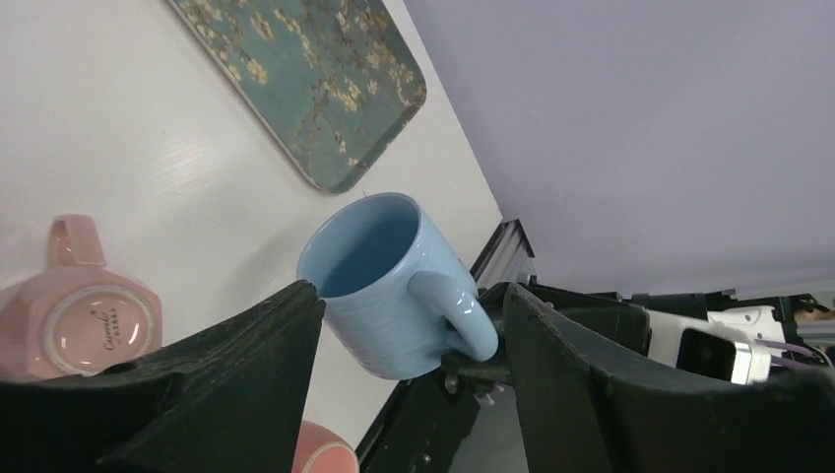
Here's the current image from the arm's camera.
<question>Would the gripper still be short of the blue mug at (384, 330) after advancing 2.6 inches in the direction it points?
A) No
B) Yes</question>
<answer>A</answer>
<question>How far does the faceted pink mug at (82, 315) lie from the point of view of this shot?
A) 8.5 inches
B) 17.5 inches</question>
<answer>A</answer>
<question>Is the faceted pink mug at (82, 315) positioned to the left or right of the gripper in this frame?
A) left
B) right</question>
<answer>A</answer>
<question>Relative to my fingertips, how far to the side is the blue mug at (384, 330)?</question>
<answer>0.7 inches left</answer>
